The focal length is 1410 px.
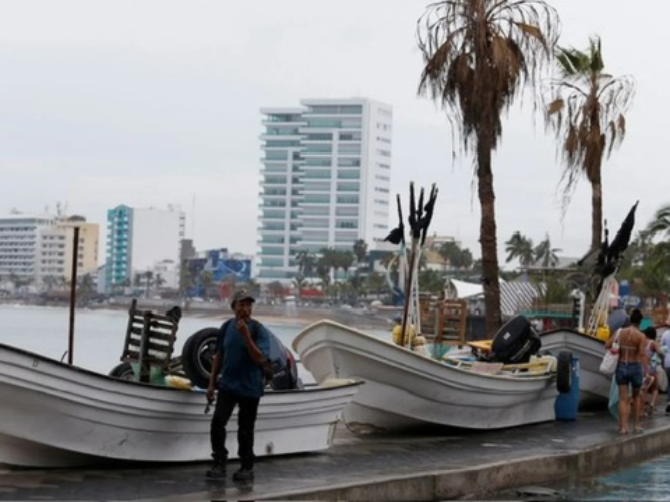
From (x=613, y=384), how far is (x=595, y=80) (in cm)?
1752

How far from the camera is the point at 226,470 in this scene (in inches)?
501

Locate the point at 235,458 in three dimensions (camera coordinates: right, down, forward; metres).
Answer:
(-0.97, 2.01, 13.67)

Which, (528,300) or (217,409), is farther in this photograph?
(528,300)

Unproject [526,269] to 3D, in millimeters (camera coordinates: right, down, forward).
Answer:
(8955, 879, 65444)

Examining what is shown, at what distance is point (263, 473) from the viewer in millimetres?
12885

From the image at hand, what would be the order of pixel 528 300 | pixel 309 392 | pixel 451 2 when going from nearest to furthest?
pixel 309 392 < pixel 451 2 < pixel 528 300

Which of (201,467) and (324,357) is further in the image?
(324,357)

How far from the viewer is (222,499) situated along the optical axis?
1094cm

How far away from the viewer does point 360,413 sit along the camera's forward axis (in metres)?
17.1

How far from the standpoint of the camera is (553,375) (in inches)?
751

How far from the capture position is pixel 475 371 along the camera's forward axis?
17.8m

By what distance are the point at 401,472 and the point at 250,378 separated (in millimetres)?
1933

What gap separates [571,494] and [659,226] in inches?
2319

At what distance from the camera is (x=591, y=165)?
35819mm

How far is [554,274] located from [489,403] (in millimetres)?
52608

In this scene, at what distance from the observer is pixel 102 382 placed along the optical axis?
12.2 m

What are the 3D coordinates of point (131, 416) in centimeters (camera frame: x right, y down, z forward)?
(-181, 148, 1257)

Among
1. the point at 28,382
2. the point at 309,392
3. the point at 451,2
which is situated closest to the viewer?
the point at 28,382

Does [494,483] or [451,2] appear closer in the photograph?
[494,483]

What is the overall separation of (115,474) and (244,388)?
56.6 inches

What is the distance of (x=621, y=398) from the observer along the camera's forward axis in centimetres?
1786
